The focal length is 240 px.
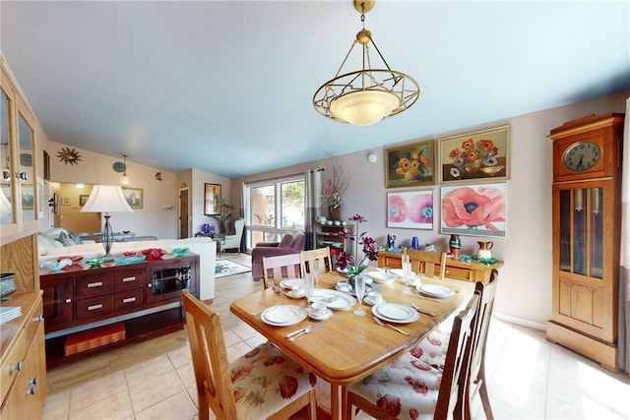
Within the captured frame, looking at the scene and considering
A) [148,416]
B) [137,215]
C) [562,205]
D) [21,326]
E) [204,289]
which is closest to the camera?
[21,326]

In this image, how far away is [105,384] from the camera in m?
1.70

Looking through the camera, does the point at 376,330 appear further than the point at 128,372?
No

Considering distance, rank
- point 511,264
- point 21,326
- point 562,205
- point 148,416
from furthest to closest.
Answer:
point 511,264 → point 562,205 → point 148,416 → point 21,326

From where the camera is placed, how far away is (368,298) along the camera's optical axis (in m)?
1.43

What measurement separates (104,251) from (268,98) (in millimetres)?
2279

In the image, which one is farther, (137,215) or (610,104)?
(137,215)

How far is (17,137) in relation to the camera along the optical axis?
3.91ft

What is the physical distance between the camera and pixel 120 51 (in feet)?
6.66

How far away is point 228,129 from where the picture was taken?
357cm

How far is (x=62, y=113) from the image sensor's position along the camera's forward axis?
356 centimetres

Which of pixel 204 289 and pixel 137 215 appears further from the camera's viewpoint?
pixel 137 215

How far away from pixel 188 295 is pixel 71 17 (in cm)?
221

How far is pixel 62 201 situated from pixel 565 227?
10267mm

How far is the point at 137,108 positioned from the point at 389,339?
3932 mm

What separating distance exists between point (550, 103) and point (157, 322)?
438 cm

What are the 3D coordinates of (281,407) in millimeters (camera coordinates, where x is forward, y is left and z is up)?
(1052, 150, -875)

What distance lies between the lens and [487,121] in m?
2.63

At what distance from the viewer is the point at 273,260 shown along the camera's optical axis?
1.82m

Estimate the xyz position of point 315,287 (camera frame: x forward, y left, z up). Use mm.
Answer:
(1688, -3, -552)

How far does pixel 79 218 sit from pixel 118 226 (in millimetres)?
2272

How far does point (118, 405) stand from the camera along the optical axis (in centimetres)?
152

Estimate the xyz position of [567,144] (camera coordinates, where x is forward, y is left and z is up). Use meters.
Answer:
(2.04, -2.16, 0.57)
